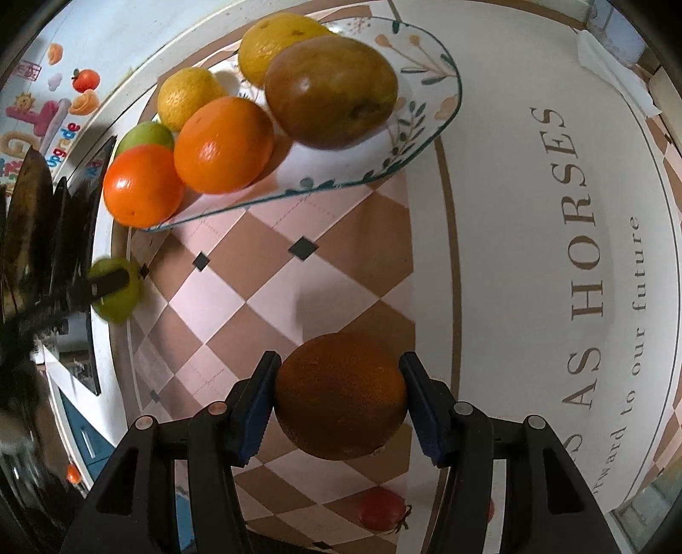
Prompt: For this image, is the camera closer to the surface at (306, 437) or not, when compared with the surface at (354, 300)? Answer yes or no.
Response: yes

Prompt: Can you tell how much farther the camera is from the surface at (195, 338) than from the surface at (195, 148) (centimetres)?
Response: approx. 6.6cm

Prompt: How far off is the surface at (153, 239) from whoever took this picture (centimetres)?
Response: approx. 19.5cm

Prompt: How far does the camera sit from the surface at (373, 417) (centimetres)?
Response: approx. 8.4cm

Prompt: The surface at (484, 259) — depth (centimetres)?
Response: approx. 12.4cm

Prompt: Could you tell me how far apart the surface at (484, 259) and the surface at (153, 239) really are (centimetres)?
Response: approx. 25.8cm

